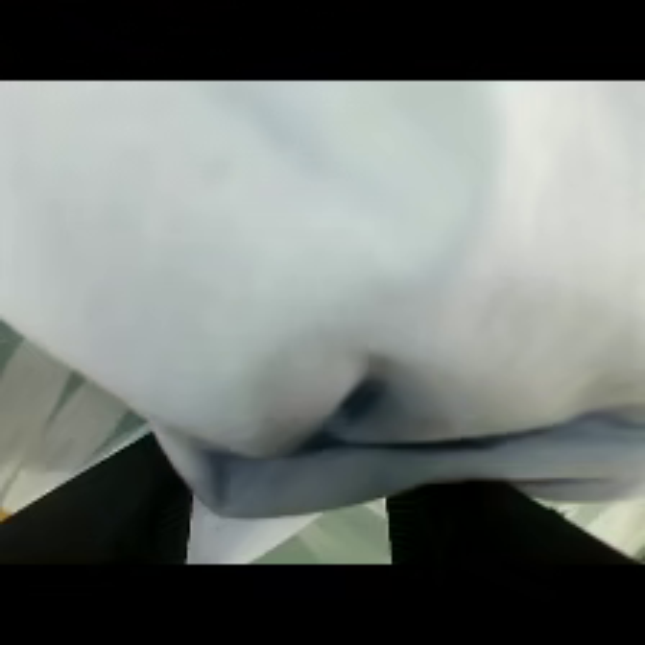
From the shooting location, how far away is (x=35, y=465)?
15.2 cm
